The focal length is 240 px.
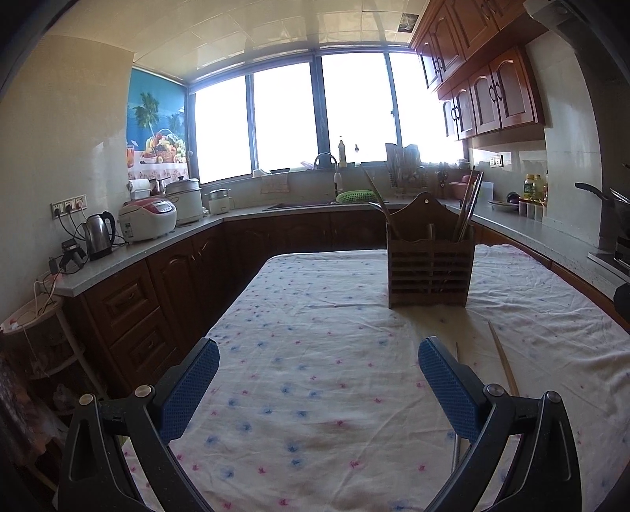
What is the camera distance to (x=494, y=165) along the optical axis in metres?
1.349

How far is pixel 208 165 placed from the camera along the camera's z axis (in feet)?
6.844

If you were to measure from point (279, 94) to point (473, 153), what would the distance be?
72.33 inches

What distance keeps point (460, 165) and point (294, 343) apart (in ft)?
6.787

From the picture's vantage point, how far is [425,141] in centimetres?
176.7

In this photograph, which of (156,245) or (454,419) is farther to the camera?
(156,245)

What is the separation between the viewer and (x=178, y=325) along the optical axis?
1.036 m

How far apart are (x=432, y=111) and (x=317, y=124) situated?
3.451ft

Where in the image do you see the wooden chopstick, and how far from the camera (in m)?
[501, 356], 0.232 m

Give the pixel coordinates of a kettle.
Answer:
(100, 235)

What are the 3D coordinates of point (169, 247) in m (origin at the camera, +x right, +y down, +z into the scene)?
(-0.716, -0.105, 1.002)

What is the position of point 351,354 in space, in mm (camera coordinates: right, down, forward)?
(41, 107, 293)

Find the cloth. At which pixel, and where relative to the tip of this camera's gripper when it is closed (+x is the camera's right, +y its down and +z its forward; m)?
(315,354), offset (-0.004, 0.074, 0.168)

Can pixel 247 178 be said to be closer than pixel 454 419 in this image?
No

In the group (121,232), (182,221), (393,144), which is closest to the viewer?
(121,232)

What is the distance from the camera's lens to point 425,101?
1.631 meters

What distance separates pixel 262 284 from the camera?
1.736 ft

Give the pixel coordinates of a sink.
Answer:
(303, 204)

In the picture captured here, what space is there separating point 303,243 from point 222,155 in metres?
1.392

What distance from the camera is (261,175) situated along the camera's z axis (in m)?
1.923

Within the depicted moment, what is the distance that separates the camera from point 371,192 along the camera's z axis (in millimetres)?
1449
